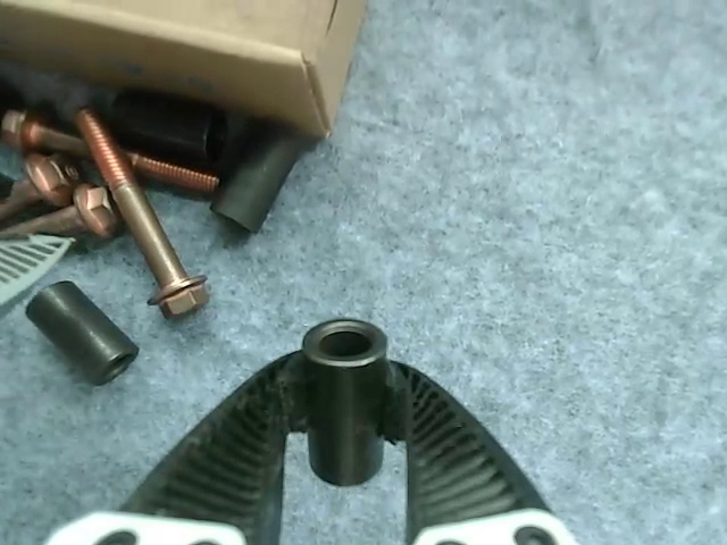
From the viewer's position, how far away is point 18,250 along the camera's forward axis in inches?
6.95

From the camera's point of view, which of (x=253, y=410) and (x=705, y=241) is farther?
(x=705, y=241)

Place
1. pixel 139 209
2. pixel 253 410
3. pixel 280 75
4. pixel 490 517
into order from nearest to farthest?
1. pixel 490 517
2. pixel 253 410
3. pixel 280 75
4. pixel 139 209

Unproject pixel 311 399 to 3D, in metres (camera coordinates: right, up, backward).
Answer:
(-0.014, -0.028, -0.114)

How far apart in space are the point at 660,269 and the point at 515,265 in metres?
0.050

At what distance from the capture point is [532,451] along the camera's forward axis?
175mm

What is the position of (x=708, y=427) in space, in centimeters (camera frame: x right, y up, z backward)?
(11.3, -5.3, -17.5)

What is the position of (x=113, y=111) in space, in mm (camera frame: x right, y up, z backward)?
(-89, 55, -174)

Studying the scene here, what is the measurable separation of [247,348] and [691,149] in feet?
0.566

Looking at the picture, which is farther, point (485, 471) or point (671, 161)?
point (671, 161)

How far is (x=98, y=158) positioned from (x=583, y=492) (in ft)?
0.645

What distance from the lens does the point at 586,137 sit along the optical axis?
0.184 meters

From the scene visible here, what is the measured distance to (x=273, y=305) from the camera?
18.1 centimetres

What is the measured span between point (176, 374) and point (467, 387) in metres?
0.102

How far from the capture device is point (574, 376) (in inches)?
6.95

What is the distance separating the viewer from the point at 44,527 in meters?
0.176

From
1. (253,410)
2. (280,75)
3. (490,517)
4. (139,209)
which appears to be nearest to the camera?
(490,517)

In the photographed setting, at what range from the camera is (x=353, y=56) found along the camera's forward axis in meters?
0.189

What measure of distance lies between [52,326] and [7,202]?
4.8cm

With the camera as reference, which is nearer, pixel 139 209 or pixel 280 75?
pixel 280 75

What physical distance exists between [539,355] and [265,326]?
96 millimetres

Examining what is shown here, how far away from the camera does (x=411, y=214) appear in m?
0.183

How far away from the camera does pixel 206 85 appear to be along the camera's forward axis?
0.528 feet
